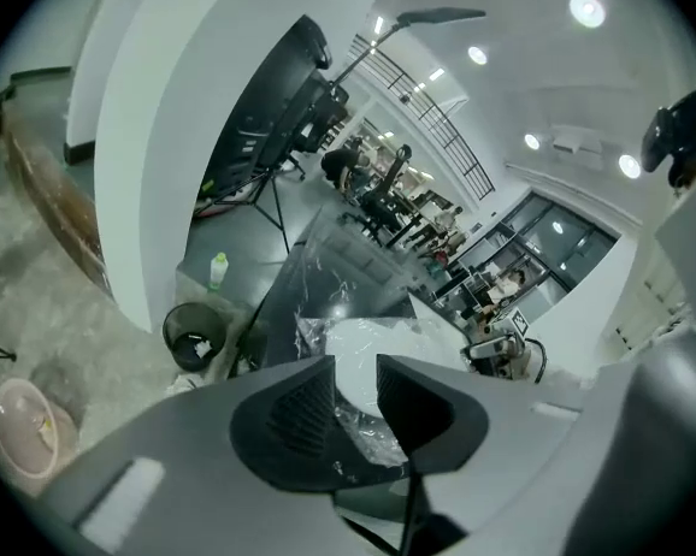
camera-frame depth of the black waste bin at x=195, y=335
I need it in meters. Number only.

0.62

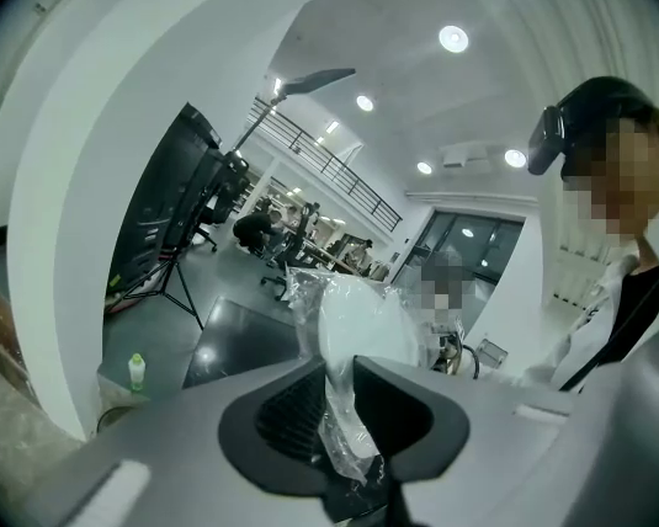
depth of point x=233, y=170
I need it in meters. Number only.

1.76

